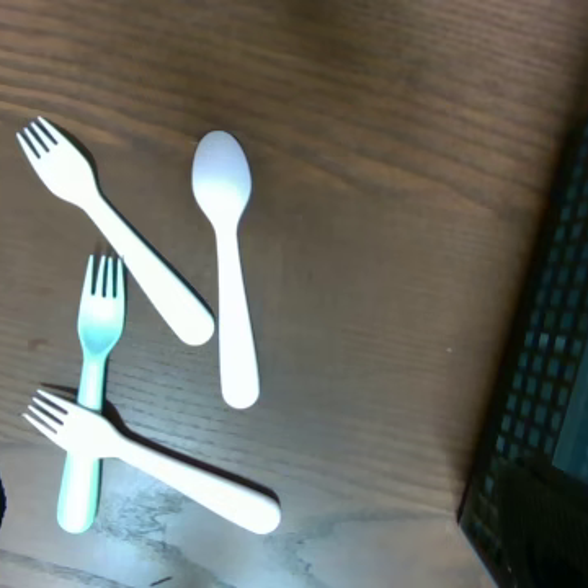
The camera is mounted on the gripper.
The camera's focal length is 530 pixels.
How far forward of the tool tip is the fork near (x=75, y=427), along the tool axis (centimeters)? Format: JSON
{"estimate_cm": 16.6}
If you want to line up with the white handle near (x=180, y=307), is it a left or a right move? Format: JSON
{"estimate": "left"}
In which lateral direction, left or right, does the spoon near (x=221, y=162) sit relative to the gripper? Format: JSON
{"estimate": "left"}
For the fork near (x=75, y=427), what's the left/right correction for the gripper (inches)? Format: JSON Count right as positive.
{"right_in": -3.7}
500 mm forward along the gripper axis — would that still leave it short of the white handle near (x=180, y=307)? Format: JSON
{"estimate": false}
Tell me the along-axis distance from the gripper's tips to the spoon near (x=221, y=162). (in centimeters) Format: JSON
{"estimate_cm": 23.6}
